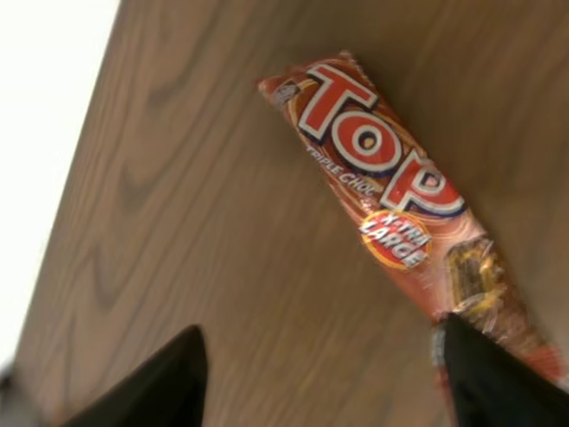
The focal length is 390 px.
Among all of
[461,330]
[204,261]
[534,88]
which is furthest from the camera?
[204,261]

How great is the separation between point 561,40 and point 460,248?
0.094 meters

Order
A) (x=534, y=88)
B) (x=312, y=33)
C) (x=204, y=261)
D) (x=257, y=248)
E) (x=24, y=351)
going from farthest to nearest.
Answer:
1. (x=24, y=351)
2. (x=204, y=261)
3. (x=257, y=248)
4. (x=312, y=33)
5. (x=534, y=88)

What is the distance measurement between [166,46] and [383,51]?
163 mm

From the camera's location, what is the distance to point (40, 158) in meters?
0.324

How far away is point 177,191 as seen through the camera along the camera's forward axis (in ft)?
0.911

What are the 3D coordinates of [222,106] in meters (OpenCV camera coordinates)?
(-0.039, -0.069, 0.251)

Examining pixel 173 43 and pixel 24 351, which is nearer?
pixel 173 43

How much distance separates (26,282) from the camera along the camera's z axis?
387mm

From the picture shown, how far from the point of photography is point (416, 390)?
0.187m

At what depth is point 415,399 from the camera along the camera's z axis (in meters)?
0.188

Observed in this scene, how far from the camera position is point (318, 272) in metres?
0.217

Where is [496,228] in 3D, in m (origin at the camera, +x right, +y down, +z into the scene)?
(0.094, 0.007, 0.163)

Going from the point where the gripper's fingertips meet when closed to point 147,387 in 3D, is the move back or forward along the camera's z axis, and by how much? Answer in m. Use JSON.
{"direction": "back", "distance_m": 0.031}

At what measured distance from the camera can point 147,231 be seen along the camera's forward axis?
29.8 centimetres

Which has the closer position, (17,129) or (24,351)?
(17,129)

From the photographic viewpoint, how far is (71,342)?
36.6 centimetres

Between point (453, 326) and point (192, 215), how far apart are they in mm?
212

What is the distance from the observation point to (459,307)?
0.164 meters

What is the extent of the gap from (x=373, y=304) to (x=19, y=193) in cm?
30.1

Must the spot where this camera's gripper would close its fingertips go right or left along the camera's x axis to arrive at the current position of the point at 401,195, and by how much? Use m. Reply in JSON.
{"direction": "right", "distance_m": 0.043}

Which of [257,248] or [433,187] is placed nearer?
[433,187]

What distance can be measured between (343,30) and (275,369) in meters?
0.199

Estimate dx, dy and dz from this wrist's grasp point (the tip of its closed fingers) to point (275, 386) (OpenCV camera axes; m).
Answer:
(-0.012, 0.072, 0.143)

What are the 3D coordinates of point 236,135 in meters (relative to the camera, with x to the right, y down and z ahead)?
(-0.030, -0.049, 0.245)

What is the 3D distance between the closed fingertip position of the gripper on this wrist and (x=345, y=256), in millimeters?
115
